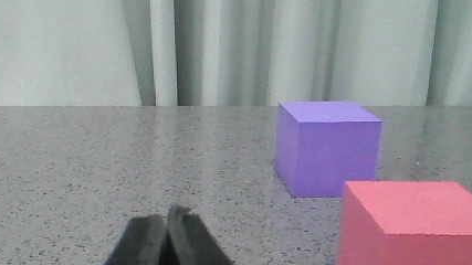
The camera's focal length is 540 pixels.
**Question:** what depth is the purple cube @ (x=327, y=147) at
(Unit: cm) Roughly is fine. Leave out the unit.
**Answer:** 40

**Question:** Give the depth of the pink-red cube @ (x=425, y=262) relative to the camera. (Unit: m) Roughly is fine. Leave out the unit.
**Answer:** 0.24

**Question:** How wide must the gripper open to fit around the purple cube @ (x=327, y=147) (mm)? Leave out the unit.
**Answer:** 78

